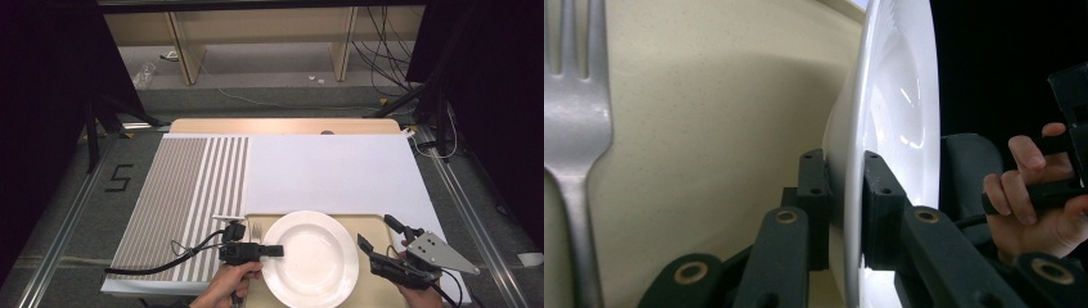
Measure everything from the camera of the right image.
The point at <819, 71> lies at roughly 192 millimetres from the camera.
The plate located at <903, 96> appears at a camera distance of 191 millimetres.
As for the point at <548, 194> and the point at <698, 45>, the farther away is the point at <698, 45>.
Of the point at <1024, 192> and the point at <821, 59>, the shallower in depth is the point at <821, 59>.
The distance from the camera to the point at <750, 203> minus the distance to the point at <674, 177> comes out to 29 millimetres.
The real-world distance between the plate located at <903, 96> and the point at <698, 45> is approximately 134 millimetres.
